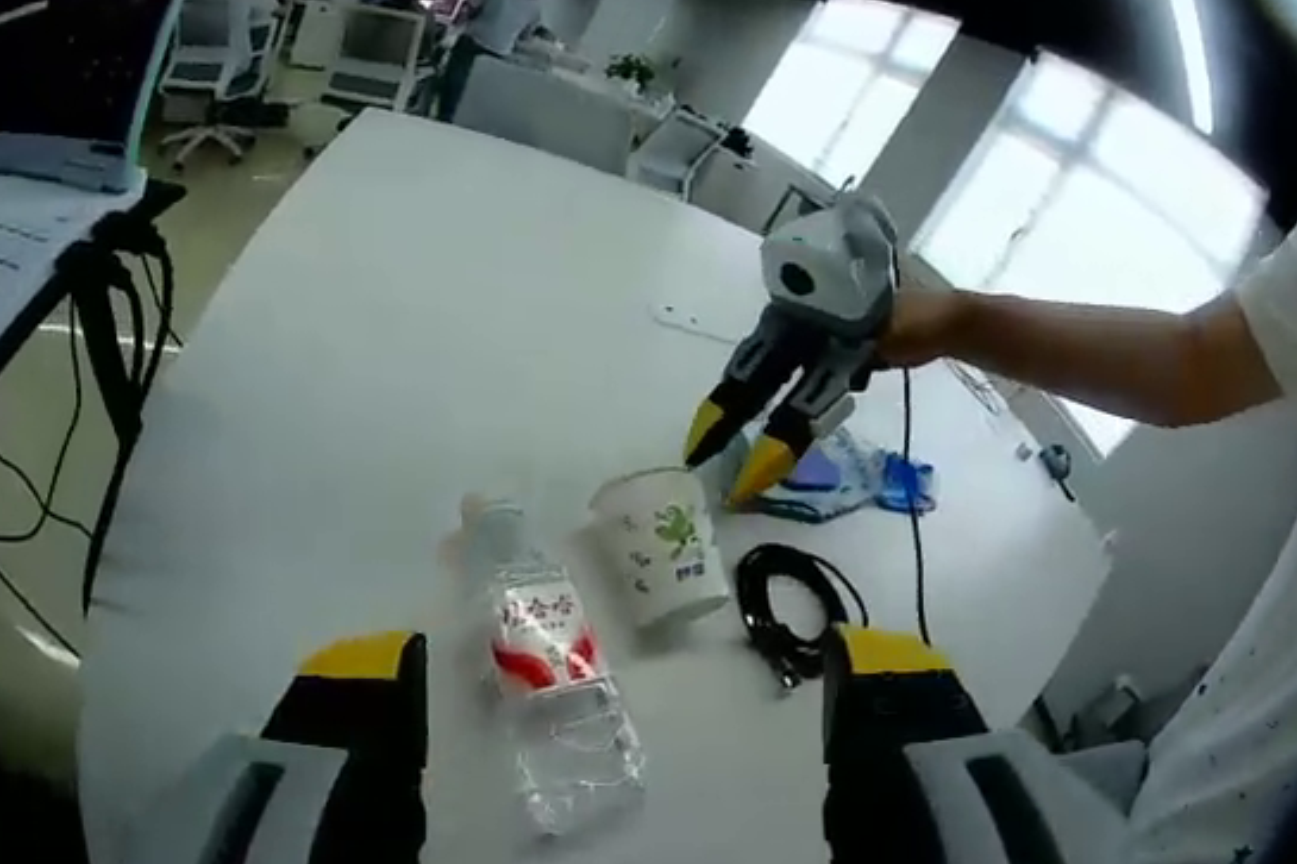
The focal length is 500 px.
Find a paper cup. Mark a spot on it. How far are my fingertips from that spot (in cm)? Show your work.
Where the fingertips would meet: at (616, 608), depth: about 12.4 cm
Paper cup: at (650, 515), depth: about 26.9 cm
Ahead = object depth - fingertip depth = 26.9 - 12.4 = 14.5 cm
Right of the fingertips: about 1.6 cm
Down from the fingertips: about 0.4 cm
Straight-line distance = sqrt(ahead^2 + right^2 + down^2) = sqrt(14.5^2 + 1.6^2 + 0.4^2) = 14.6 cm
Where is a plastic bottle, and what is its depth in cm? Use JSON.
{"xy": [560, 705], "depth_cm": 17.7}
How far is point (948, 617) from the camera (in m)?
0.418
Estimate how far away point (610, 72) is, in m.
3.081
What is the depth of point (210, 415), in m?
0.229
